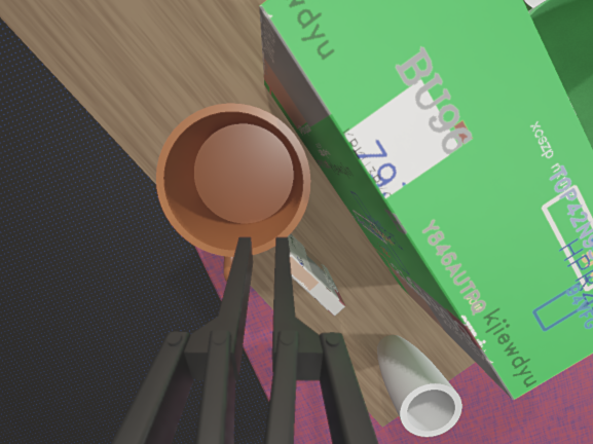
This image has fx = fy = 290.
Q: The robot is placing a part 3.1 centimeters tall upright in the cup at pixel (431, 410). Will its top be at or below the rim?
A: Yes.
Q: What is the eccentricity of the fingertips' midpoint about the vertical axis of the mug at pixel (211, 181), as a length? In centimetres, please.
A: 3.6
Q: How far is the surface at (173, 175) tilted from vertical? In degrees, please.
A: 0
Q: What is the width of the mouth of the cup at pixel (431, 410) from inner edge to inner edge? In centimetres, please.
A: 3.6
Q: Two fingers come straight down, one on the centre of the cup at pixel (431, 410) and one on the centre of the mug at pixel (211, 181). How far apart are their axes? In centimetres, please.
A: 21.4
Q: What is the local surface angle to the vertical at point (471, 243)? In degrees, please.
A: 90
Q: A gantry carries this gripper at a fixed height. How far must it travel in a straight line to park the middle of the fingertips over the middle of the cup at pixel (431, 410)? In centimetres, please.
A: 17.9
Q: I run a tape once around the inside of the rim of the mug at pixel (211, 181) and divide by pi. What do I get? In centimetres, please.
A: 8.2
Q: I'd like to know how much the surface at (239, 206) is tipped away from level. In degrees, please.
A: 0
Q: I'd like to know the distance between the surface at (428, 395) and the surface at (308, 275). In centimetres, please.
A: 15.7
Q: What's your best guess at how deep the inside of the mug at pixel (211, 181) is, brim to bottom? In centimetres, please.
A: 6.9
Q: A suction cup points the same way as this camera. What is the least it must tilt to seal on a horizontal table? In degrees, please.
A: 14
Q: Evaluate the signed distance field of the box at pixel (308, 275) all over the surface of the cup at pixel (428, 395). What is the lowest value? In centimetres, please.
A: 8.1
